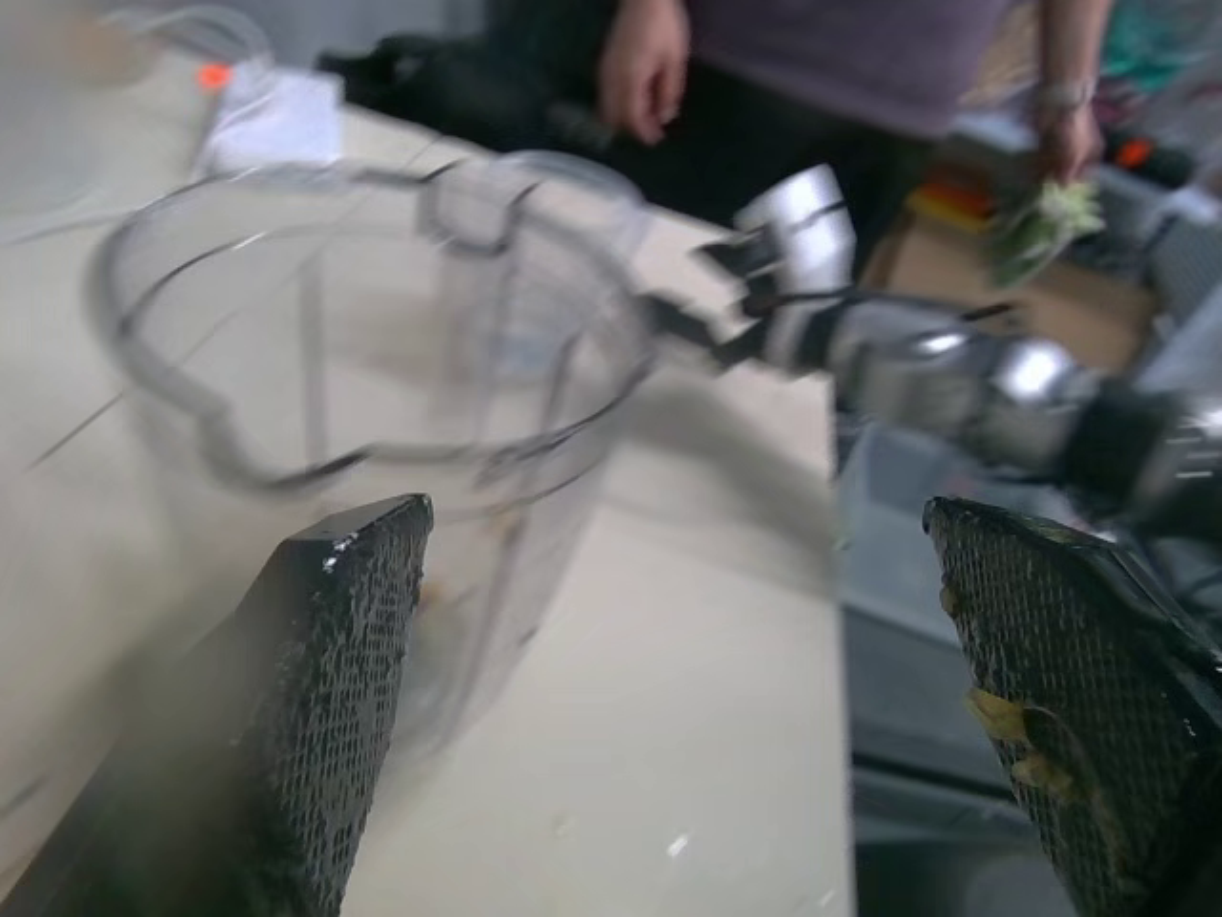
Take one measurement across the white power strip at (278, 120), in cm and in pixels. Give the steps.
Physical size ≈ 9.7 cm
Edges: (214, 120), (340, 120)
Apparent size = 340 - 214 = 126 px
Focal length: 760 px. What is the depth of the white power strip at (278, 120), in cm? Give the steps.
Depth = focal length × physical size / apparent size = 760 × 9.7 / 126 = 58.5 cm
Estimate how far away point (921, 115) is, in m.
0.850
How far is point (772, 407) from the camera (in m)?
0.509
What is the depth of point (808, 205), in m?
0.384
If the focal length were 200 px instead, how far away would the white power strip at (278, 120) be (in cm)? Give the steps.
Depth = focal length × physical size / apparent size = 200 × 9.7 / 126 = 15.4 cm
